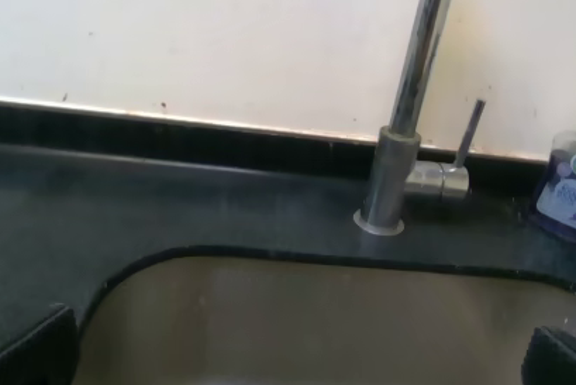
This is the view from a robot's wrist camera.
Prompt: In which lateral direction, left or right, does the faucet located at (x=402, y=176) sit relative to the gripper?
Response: right

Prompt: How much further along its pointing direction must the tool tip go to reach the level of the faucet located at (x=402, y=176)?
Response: 12.0 in

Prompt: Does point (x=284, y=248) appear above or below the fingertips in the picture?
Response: above

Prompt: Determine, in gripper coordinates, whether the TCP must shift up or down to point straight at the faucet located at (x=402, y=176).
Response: down

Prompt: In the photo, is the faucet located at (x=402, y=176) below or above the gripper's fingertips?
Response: above

